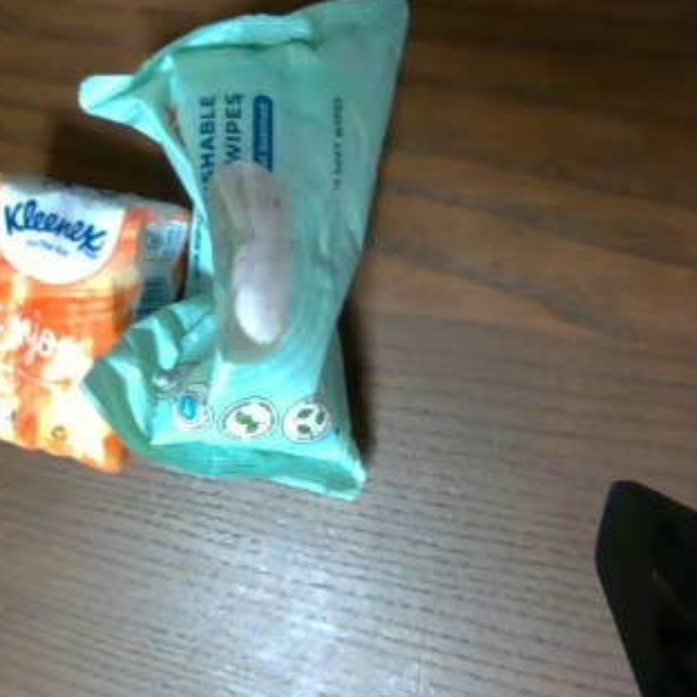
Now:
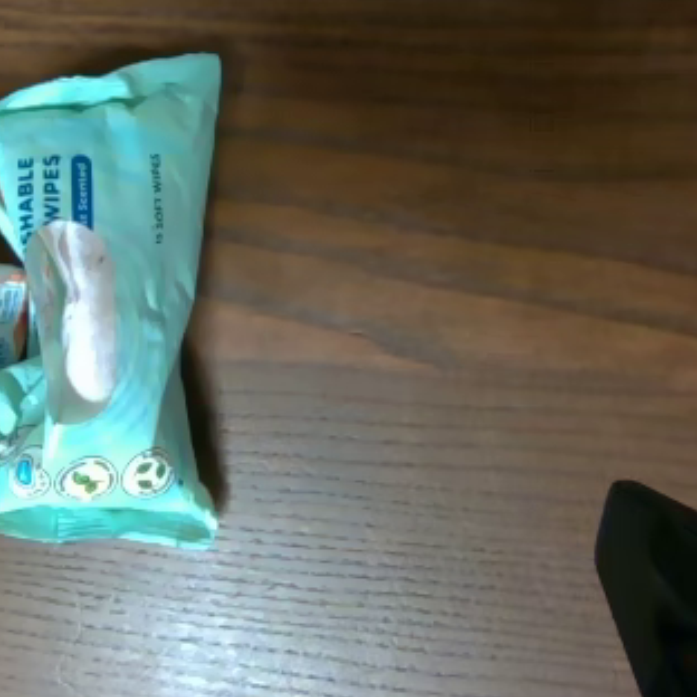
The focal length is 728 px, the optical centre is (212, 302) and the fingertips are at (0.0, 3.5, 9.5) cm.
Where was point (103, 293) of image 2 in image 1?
[277, 237]
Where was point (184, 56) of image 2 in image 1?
out of view
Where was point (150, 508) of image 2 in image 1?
[302, 453]
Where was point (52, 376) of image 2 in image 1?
[223, 316]
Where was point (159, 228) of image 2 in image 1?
[337, 174]
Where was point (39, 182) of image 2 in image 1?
[221, 120]
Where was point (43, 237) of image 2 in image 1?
[223, 177]
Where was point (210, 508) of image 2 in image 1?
[359, 459]
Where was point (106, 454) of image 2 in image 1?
[270, 396]
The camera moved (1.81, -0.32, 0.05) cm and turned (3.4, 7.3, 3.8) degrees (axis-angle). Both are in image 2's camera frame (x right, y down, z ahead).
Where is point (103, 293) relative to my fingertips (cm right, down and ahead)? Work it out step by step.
Match in image 1: (277, 237)
Lens distortion: small
Corrected for the turn = (277, 237) rotated by (-3.4, -7.3, -3.8) degrees = (181, 279)
Parallax in x = 181 - 103 = 78 px
Pixels from centre = 181 - 212 = -31 px
Depth = (focal length · move right - pixels from centre · move ahead) / parallax = (728 · 1.81 - (-31) · 0.05) / 78 = (1317.68 - (-1.55)) / 78 = 1319.23 / 78 = 16.9 cm
Right of the camera = (x - centre x) · depth / focal length = (103 - 212) · 16.9 / 728 = -2.5 cm
Down from the camera = (y - centre y) · depth / focal length = (293 - 302) · 16.9 / 728 = -0.2 cm
Offset = (right, down, depth) - fingertips = (-2.5, -0.2, 16.9) - (0.0, 3.5, 9.5) = (-2.5, -3.7, 7.4) cm
Between the fingers? no
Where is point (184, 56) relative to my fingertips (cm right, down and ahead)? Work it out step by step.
Match in image 1: out of view, so can't triangulate
Depth by eye ≈ 18.3 cm
Right of the camera = (x - centre x) · depth / focal length = (184 - 212) · 18.3 / 728 = -0.7 cm
Down from the camera = (y - centre y) · depth / focal length = (56 - 302) · 18.3 / 728 = -6.2 cm
Offset = (right, down, depth) - fingertips = (-0.7, -6.2, 18.3) - (0.0, 3.5, 9.5) = (-0.7, -9.7, 8.8) cm
Between the fingers? no
